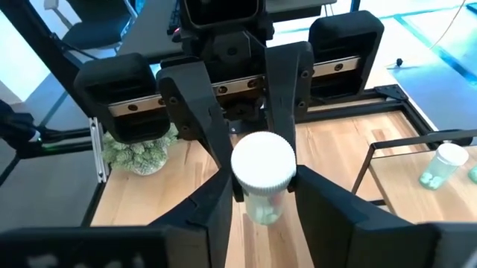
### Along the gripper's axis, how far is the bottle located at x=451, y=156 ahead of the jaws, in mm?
about 141 mm

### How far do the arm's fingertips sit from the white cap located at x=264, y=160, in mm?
about 12 mm

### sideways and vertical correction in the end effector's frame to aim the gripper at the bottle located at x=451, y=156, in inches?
8.6 in to the right, 2.3 in down

